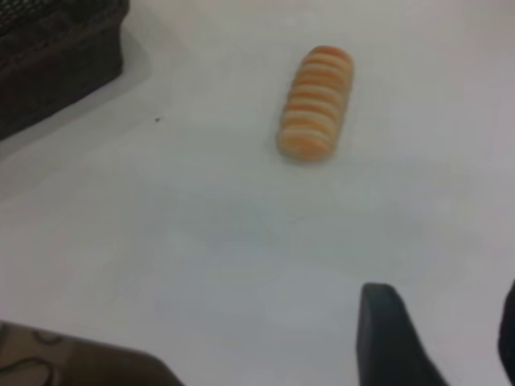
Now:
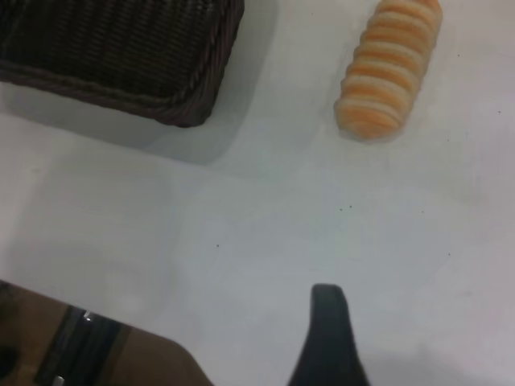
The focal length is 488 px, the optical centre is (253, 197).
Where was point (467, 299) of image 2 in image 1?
[404, 285]
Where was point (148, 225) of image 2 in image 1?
[117, 250]
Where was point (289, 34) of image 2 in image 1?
[232, 87]
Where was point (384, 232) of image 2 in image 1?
[328, 237]
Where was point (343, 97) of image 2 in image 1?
[282, 129]
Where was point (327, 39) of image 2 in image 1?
[264, 89]
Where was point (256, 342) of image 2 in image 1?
[226, 344]
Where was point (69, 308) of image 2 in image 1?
[41, 334]
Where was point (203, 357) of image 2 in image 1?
[177, 363]
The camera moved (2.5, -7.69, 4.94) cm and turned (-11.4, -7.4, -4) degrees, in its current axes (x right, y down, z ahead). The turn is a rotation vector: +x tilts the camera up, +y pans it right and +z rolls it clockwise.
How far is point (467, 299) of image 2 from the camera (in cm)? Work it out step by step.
Same point in image 1: (404, 285)
Lens distortion: small
With the camera's turn undone = (404, 285) rotated by (11.4, 7.4, 4) degrees = (469, 202)
Disparity in y = 202 - 299 = -97 px
Pixels from centre = 202 - 197 = 5 px
Depth = (focal length * move down - pixels from centre * move ahead) / disparity = (488 * (-7.69) - 5 * 4.94) / (-97) = (-3752.72 - 24.7) / (-97) = -3777.42 / (-97) = 38.9 cm
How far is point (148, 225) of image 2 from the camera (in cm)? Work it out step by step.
Same point in image 1: (117, 250)
Lens distortion: small
With the camera's turn undone = (117, 250) rotated by (11.4, 7.4, 4) degrees = (183, 145)
Disparity in y = 145 - 225 = -80 px
Pixels from centre = 145 - 197 = -52 px
Depth = (focal length * move down - pixels from centre * move ahead) / disparity = (488 * (-7.69) - (-52) * 4.94) / (-80) = (-3752.72 - (-256.88)) / (-80) = -3495.84 / (-80) = 43.7 cm
